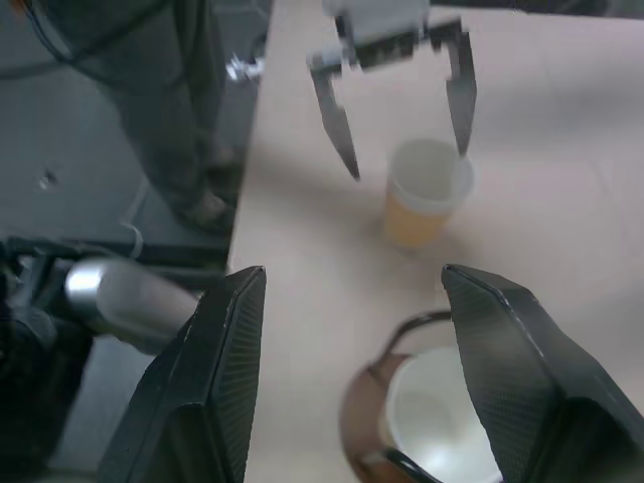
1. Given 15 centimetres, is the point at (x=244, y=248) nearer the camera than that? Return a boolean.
false
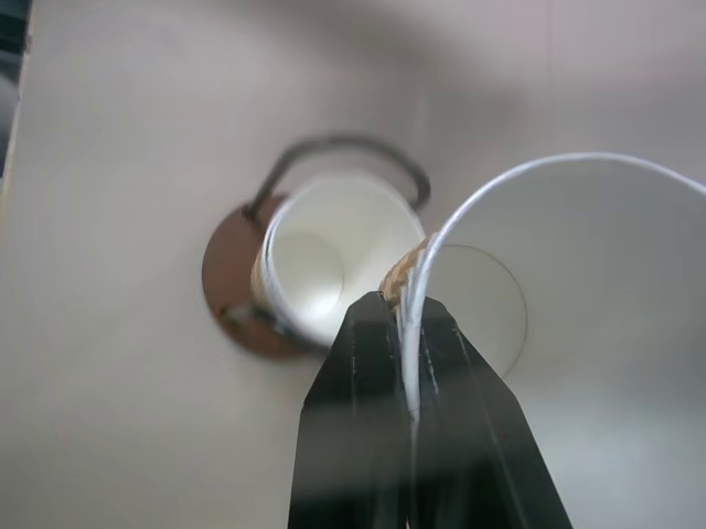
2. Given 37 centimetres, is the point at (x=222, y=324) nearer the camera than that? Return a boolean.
true
